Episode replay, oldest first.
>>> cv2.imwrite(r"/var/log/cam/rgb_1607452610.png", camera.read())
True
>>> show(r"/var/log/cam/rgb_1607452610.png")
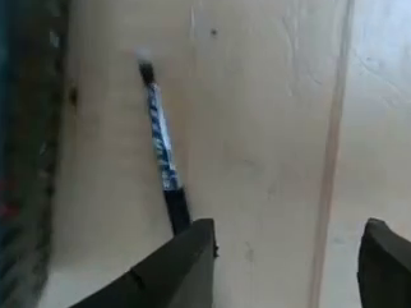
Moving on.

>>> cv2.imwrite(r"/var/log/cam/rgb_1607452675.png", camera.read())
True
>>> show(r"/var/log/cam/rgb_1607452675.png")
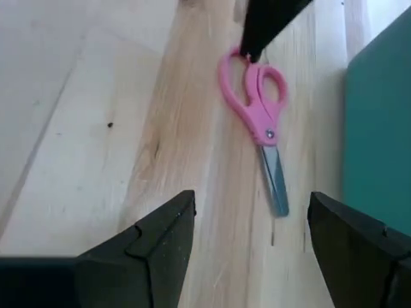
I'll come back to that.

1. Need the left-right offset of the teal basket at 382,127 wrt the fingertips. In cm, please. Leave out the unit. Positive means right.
9.8
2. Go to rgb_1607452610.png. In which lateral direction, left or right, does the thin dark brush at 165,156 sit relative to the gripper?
left
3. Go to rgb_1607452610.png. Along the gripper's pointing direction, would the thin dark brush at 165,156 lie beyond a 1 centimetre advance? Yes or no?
yes
